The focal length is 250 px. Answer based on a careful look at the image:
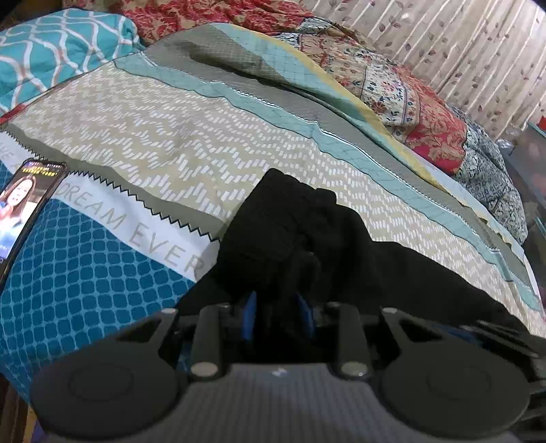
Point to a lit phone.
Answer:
[24, 201]

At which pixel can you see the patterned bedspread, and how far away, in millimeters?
(177, 143), 270 millimeters

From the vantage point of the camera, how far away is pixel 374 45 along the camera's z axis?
91.3 cm

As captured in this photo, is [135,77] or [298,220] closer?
[298,220]

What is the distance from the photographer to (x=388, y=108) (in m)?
0.56

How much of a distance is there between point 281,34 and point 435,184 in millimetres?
646

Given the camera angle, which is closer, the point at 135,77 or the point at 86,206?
the point at 86,206

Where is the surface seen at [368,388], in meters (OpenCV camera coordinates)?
(0.022, 0.037, 0.051)

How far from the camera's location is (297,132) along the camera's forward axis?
0.41 metres

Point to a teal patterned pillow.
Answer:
(58,55)

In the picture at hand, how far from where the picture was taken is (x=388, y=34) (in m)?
0.85

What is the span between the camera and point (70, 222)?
0.513 ft

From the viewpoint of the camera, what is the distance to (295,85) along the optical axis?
52.6 cm

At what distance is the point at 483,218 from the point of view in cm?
58.6

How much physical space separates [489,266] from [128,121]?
718 mm

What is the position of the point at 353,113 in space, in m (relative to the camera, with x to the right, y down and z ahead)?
(0.180, -0.291, 0.549)

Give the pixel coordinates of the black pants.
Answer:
(307, 235)

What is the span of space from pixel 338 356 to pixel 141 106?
39.5cm

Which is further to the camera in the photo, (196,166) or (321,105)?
(321,105)

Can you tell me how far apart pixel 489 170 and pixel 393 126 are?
443 millimetres

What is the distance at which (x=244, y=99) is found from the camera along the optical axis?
0.43m

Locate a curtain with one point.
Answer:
(460, 44)
